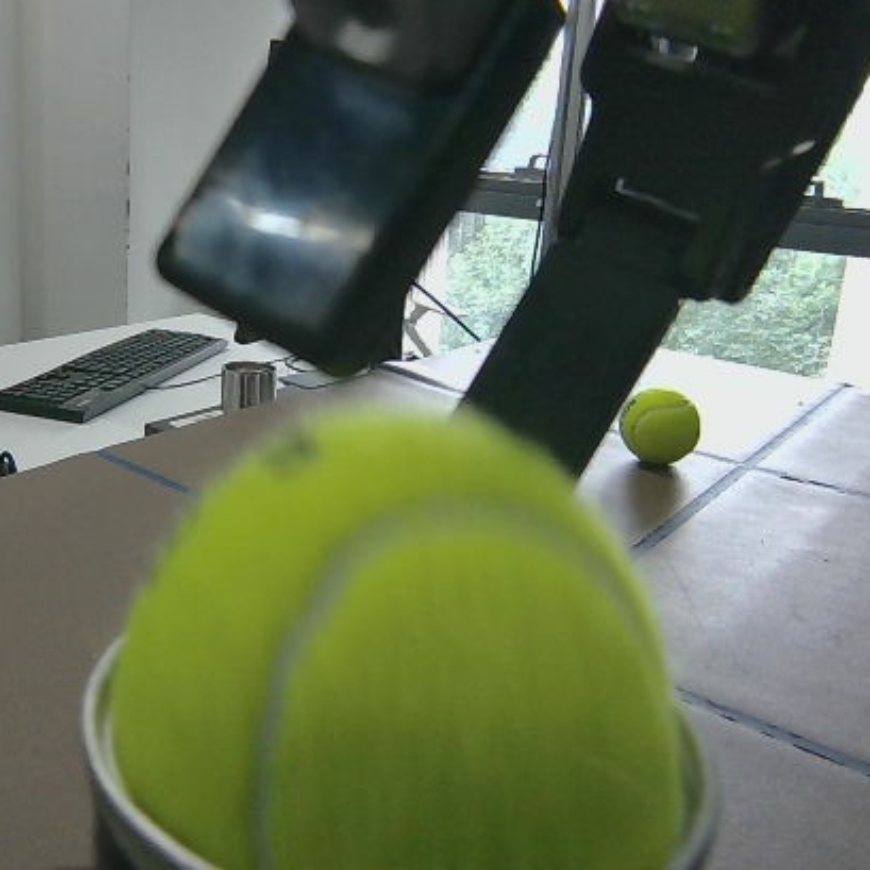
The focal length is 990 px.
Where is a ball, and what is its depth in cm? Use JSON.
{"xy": [392, 658], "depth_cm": 15.8}
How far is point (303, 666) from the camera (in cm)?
16.0
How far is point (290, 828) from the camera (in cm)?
16.2
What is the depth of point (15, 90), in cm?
259.4
